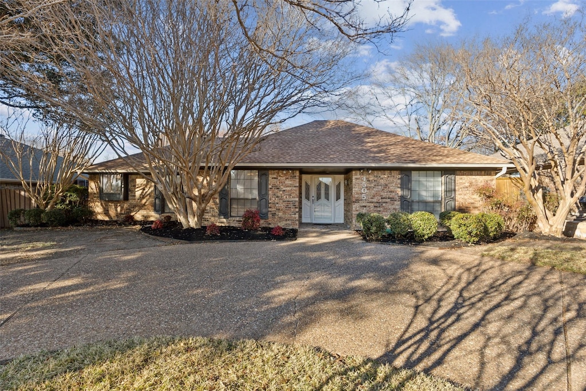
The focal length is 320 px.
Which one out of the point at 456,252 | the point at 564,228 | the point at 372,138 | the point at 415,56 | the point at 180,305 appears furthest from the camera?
the point at 415,56

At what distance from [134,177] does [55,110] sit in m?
4.52

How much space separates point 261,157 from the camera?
11.6m

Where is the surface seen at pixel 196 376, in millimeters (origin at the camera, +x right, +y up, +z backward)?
(-796, -1497, -2635)

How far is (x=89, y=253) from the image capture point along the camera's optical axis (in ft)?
23.1

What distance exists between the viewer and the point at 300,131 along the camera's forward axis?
14.6 metres

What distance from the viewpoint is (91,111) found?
8.34 m

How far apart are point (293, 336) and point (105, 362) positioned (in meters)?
1.78

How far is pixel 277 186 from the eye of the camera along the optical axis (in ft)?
38.5

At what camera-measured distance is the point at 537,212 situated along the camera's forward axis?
9664 mm

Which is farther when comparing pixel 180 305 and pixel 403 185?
pixel 403 185

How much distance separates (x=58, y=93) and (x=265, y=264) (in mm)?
6599

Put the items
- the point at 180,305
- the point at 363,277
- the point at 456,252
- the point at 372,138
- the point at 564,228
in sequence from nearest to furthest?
the point at 180,305 → the point at 363,277 → the point at 456,252 → the point at 564,228 → the point at 372,138

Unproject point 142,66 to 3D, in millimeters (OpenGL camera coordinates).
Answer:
(-3752, 3230, -7977)

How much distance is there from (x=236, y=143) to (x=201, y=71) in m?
2.30

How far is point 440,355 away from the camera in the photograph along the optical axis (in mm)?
3174

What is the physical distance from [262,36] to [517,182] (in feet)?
32.1

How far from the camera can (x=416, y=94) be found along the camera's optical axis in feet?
76.4

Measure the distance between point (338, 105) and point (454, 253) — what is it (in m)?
5.21

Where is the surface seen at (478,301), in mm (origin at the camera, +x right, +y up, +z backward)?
(2572, -1471, -4438)

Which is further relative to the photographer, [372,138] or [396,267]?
[372,138]

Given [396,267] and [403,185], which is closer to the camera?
[396,267]

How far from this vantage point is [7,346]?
125 inches
